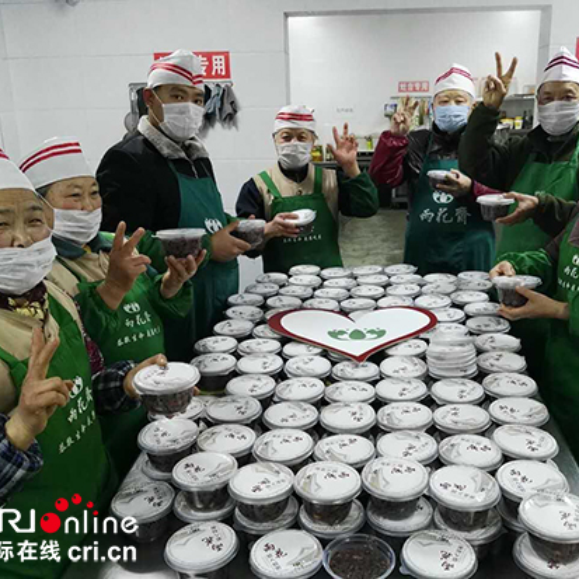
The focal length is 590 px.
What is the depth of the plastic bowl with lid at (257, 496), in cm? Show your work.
Opposite edges: (228, 489), (293, 489)
Physical size ≈ 14.3 cm
Size in the image = 293 - 228 = 65 px
Distance = focal length × physical size / size in the image = 590 × 14.3 / 65 = 129.8 cm
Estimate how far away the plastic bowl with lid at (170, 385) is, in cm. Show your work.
Opposite edges: (133, 379), (199, 379)
Physical size ≈ 16.1 cm
Size in the image = 199 - 133 = 66 px
Distance = focal length × physical size / size in the image = 590 × 16.1 / 66 = 143.9 cm
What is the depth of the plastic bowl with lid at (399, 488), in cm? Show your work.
Opposite edges: (361, 480), (428, 480)
Physical size ≈ 14.9 cm
Size in the image = 428 - 361 = 67 px
Distance = focal length × physical size / size in the image = 590 × 14.9 / 67 = 131.2 cm
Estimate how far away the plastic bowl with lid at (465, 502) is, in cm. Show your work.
Opposite edges: (428, 492), (501, 492)
Physical size ≈ 15.7 cm
Size in the image = 501 - 428 = 73 px
Distance = focal length × physical size / size in the image = 590 × 15.7 / 73 = 126.9 cm
